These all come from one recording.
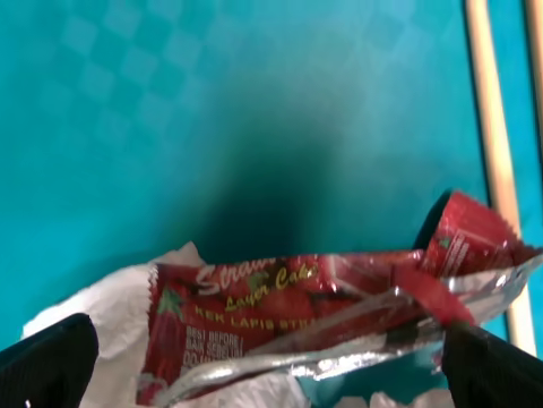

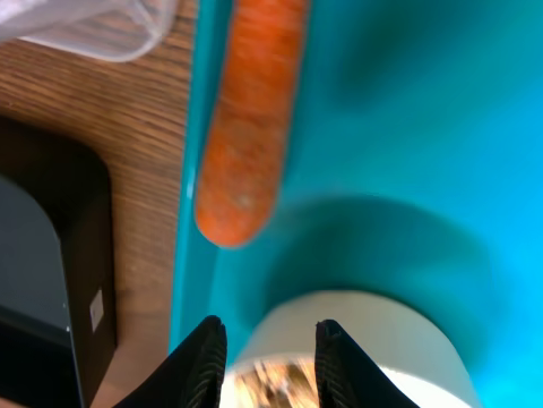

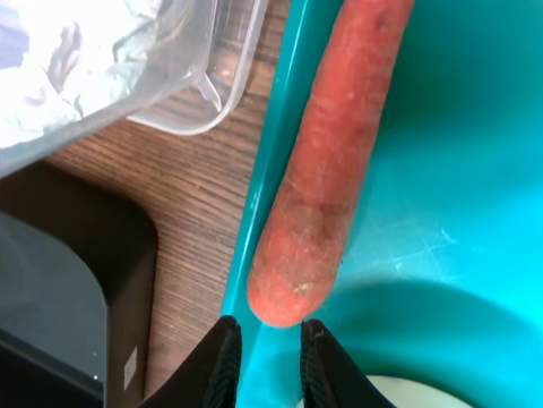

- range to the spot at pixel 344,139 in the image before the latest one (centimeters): 12.9
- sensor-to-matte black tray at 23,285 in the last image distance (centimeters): 22.1
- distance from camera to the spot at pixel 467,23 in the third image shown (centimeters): 9.4
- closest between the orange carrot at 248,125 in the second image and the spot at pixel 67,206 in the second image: orange carrot at 248,125 in the second image
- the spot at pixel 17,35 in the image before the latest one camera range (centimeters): 8.7
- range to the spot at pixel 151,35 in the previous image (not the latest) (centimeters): 12.1
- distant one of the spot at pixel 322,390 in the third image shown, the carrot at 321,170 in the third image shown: carrot at 321,170 in the third image shown
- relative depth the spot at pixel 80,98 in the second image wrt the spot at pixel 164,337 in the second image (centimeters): -7.4
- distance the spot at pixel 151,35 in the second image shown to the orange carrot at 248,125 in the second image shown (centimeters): 4.7
